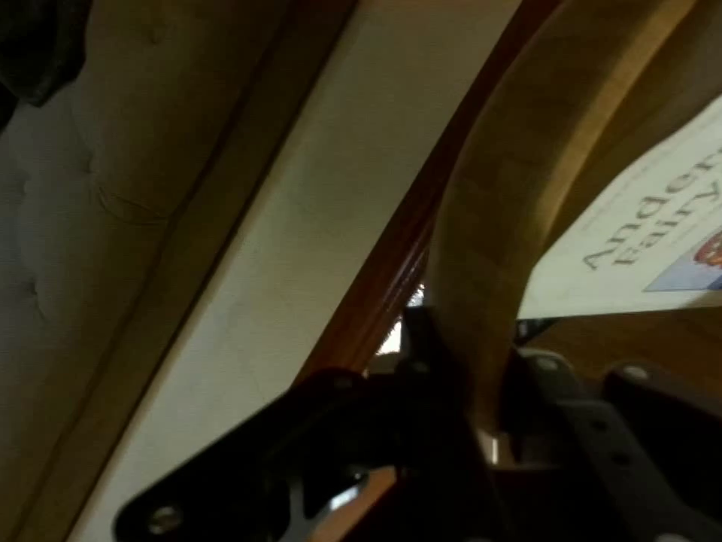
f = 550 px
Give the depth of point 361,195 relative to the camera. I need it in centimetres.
53.2

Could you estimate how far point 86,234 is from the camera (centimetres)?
58.6

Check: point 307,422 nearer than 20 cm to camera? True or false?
true

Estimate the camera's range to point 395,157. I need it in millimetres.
521

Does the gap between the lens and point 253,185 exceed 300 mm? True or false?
true

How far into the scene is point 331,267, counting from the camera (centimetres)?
52.4

